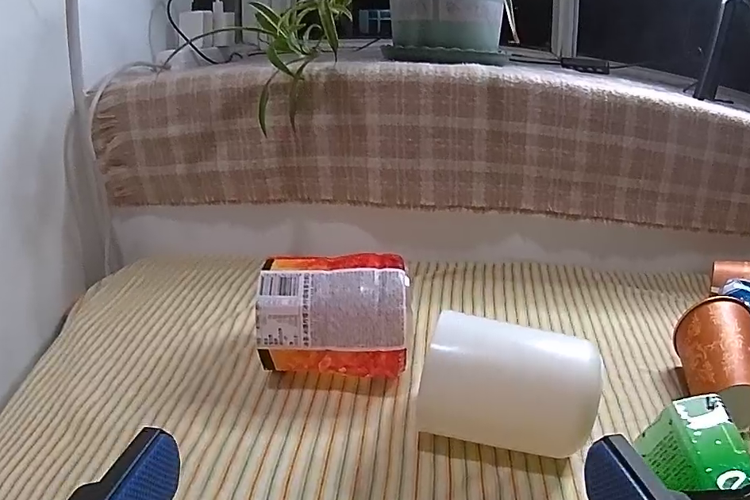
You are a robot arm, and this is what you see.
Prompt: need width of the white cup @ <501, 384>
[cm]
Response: 6.7 cm

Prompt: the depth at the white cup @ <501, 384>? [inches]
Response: 9.5 in

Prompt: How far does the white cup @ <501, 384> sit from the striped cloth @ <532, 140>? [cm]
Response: 26.6 cm

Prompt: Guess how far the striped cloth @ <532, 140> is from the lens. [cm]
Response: 41.4 cm

